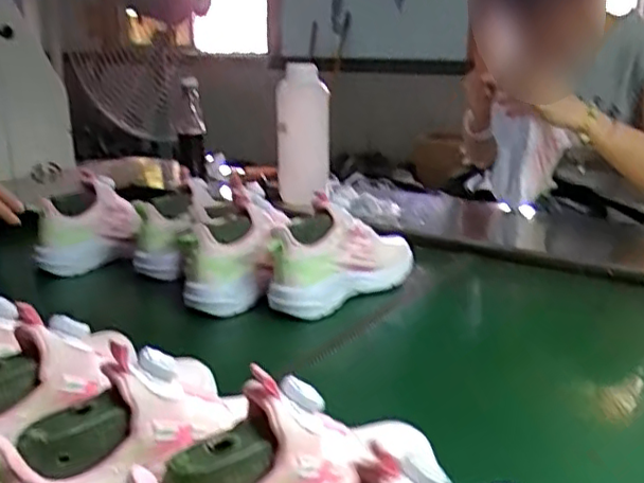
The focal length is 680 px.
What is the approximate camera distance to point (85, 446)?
1.374ft

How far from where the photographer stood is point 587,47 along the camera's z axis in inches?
43.73

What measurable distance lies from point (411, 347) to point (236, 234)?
10.21 inches

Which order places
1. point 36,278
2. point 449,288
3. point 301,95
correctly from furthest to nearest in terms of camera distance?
point 301,95
point 36,278
point 449,288

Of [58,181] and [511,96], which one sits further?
[58,181]

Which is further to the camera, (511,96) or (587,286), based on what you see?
(511,96)

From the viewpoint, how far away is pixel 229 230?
2.801 ft

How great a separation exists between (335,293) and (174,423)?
41.6 centimetres

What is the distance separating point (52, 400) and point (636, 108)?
111.8cm

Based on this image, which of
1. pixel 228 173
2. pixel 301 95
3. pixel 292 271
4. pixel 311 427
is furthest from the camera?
pixel 228 173

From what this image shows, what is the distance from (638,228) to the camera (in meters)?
1.32

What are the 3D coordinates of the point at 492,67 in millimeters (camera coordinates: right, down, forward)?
(271, -278, 1079)

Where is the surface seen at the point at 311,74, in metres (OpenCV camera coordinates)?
(-0.018, -0.301, 1.220)

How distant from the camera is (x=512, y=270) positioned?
0.95 m

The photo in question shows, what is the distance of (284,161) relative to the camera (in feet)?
4.00

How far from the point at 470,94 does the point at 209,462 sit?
104.7 cm

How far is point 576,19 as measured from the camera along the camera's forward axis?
1.05 metres

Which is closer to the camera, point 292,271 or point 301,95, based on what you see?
point 292,271

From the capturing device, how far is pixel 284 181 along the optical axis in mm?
1226

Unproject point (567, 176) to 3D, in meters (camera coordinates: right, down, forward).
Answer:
(0.459, -0.122, 1.265)

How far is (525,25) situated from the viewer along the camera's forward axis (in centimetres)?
102.7

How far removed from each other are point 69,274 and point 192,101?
451mm

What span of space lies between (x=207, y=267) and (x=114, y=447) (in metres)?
0.41
